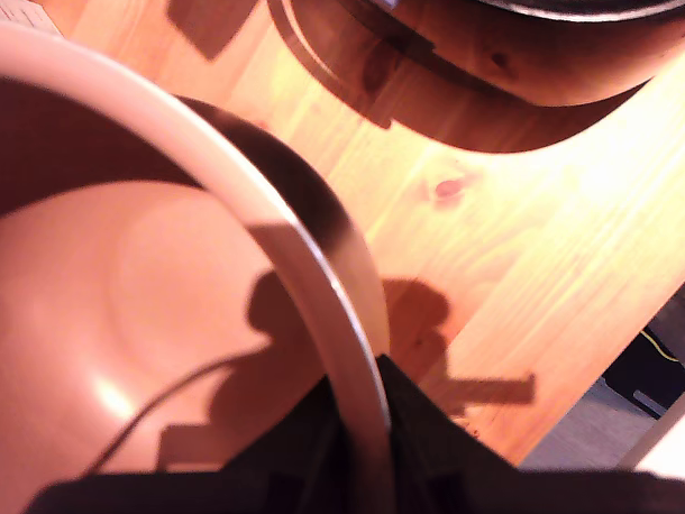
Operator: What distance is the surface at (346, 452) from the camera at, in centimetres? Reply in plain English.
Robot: Along the camera's viewing axis, the surface at (346, 452) is 10.2 centimetres out.
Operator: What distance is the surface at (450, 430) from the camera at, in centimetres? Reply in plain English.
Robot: Along the camera's viewing axis, the surface at (450, 430) is 9.1 centimetres out.
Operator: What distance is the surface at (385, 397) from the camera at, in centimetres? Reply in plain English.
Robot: Along the camera's viewing axis, the surface at (385, 397) is 10.5 centimetres out.
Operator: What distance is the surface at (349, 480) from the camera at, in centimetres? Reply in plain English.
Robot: Along the camera's viewing axis, the surface at (349, 480) is 10.3 centimetres out.
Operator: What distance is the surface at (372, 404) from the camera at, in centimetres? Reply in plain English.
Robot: Along the camera's viewing axis, the surface at (372, 404) is 9.7 centimetres out.
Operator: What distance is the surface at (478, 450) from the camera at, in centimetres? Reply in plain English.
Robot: Along the camera's viewing axis, the surface at (478, 450) is 8.5 centimetres out.
